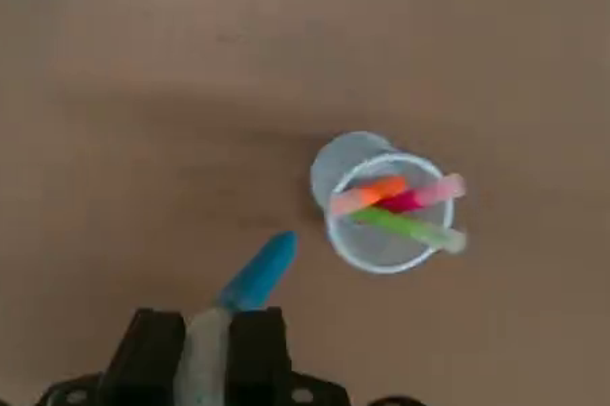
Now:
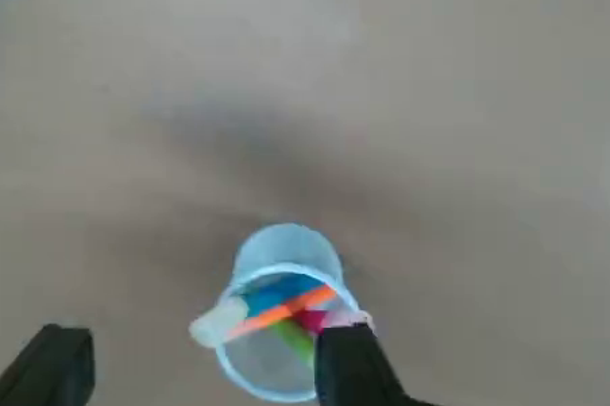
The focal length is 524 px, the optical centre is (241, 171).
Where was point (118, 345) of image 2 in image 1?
[218, 273]
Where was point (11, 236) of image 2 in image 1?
[104, 197]
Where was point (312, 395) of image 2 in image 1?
[416, 261]
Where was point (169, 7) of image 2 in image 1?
out of view
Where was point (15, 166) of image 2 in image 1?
[96, 132]
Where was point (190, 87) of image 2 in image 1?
[246, 26]
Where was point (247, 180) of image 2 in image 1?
[309, 100]
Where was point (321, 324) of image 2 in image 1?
[414, 200]
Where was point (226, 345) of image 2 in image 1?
[339, 236]
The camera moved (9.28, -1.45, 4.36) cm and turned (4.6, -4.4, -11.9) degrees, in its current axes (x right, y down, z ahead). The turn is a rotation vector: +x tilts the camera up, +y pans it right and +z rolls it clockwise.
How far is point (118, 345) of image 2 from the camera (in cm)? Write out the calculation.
Match in image 1: (218, 273)
Lens distortion: small
Corrected for the turn = (218, 273) rotated by (-4.6, 4.4, 11.9) degrees = (233, 314)
Shift in x = 233 − 118 = 115 px
Pixels from centre = 233 − 241 = -8 px
Depth = (focal length × move right − pixels from centre × move ahead) / shift = (524 × 9.28 − (-8) × 4.36) / 115 = (4862.72 − (-34.88)) / 115 = 4897.6 / 115 = 42.6 cm
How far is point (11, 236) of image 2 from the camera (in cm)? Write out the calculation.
Match in image 1: (104, 197)
Lens distortion: small
Corrected for the turn = (104, 197) rotated by (-4.6, 4.4, 11.9) degrees = (139, 214)
Shift in x = 139 − 11 = 128 px
Pixels from centre = 139 − 241 = -102 px
Depth = (focal length × move right − pixels from centre × move ahead) / shift = (524 × 9.28 − (-102) × 4.36) / 128 = (4862.72 − (-444.72)) / 128 = 5307.44 / 128 = 41.5 cm
